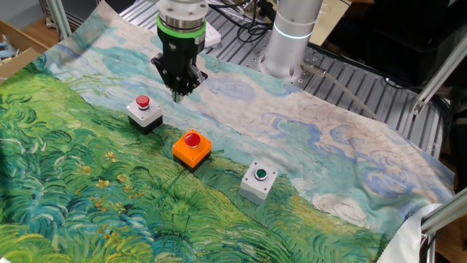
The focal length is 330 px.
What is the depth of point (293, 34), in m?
1.011
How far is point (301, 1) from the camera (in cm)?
92.7
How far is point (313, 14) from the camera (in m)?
0.965
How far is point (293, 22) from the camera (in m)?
0.978
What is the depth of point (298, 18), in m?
0.966
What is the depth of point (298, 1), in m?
0.930
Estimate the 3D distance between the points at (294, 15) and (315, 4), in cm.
6.6
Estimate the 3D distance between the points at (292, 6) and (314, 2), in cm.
6.3
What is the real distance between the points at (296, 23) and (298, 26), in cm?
1.1
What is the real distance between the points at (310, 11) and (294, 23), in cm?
5.7
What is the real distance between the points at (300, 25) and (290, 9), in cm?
5.9
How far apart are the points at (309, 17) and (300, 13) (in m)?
0.035
